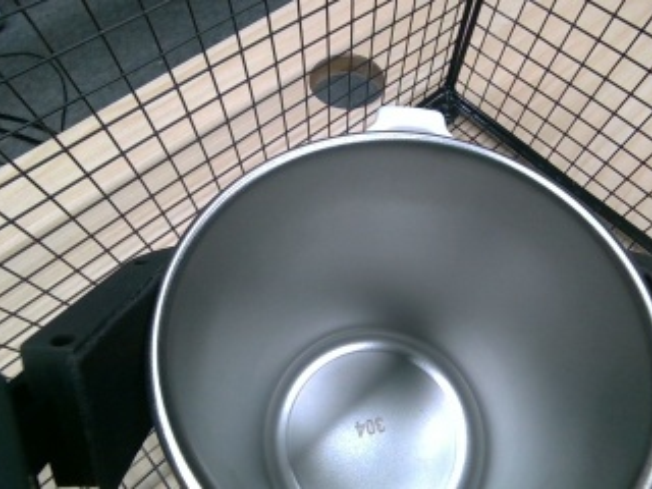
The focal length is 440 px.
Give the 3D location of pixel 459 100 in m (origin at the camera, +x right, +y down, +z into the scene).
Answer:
(0.084, -0.091, 0.274)

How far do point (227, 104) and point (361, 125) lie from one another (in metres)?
0.085

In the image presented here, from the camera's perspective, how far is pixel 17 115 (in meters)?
1.135

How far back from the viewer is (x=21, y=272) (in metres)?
0.236

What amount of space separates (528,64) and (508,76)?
24 millimetres

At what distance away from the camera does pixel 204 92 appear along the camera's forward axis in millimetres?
288

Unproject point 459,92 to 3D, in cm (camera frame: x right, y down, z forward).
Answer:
(8.8, -10.0, 28.6)

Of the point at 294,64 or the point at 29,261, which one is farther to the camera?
the point at 294,64

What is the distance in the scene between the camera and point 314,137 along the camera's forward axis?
0.893 feet

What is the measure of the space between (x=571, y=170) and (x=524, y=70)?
89 mm

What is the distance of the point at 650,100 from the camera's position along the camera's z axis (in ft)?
0.938

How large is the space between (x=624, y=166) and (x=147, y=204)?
0.282 metres

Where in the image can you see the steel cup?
(406, 327)

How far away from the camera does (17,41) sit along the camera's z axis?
1.242 metres

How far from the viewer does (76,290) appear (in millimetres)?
230

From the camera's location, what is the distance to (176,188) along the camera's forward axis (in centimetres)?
25.6
